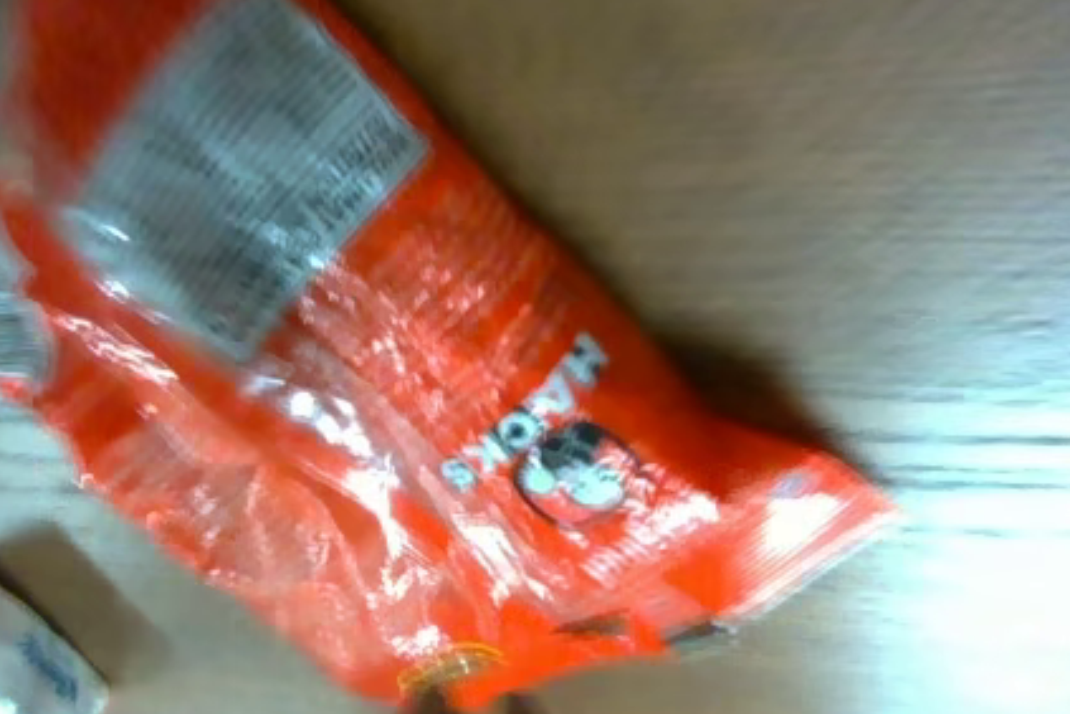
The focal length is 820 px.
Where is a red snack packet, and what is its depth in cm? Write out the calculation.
Location: (330, 365)
Edges: (15, 67), (662, 652)
Apparent size = √((662 − 15)² + (652 − 67)²) = 872 px
Physical size ≈ 13.0 cm
Distance from the camera = focal length × physical size / apparent size = 820 × 13.0 / 872 = 12.2 cm
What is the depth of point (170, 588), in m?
0.21
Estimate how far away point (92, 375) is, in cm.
12.8
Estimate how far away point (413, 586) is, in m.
0.14
